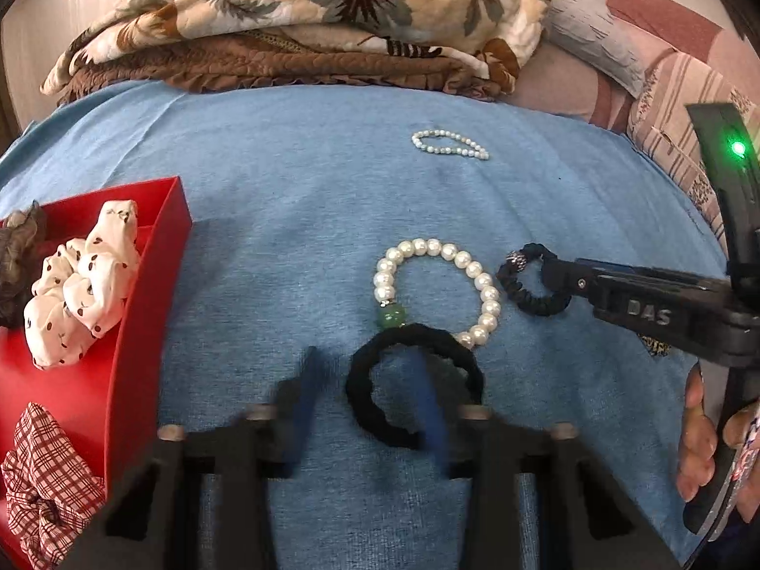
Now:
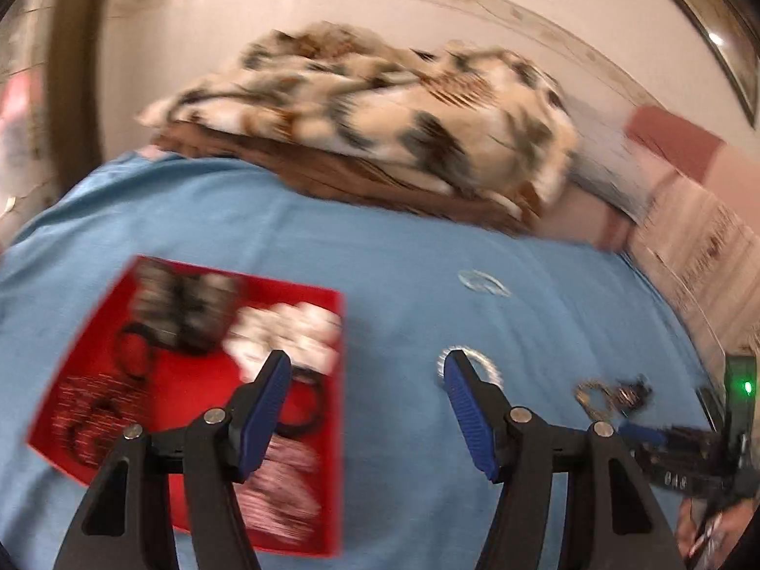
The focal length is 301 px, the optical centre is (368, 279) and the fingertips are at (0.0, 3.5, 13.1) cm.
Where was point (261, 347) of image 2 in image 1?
[36, 299]
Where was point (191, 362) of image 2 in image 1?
[9, 343]
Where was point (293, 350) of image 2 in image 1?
[78, 287]
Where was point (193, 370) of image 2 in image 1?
[9, 354]
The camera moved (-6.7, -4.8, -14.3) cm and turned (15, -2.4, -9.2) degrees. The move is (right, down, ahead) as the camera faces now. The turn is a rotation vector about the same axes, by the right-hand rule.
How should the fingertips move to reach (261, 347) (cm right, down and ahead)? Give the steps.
Same point in image 1: (36, 299)
Lens distortion: too large to triangulate
Depth ≈ 22.3 cm
Right of the camera ≈ -8.4 cm
Down from the camera ≈ 5.4 cm
From the fingertips = (right, down, depth) − fingertips = (-8.4, 5.4, 22.3) − (0.0, 3.5, 13.1) = (-8.4, 1.9, 9.2) cm
Between the fingers? no
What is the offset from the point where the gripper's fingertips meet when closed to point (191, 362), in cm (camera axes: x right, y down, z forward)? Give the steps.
Same point in image 1: (9, 343)
Lens distortion: too large to triangulate
Depth ≈ 22.1 cm
Right of the camera ≈ -15.3 cm
Down from the camera ≈ 7.2 cm
From the fingertips = (right, down, depth) − fingertips = (-15.3, 7.2, 22.1) − (0.0, 3.5, 13.1) = (-15.3, 3.7, 9.0) cm
Between the fingers? no
